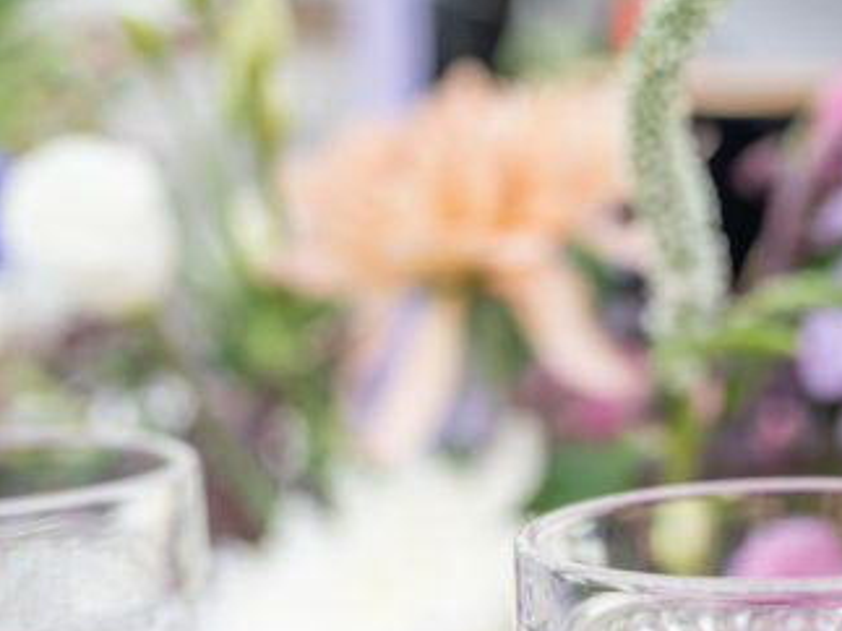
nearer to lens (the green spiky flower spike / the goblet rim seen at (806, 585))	The goblet rim.
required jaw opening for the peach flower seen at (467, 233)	9 centimeters.
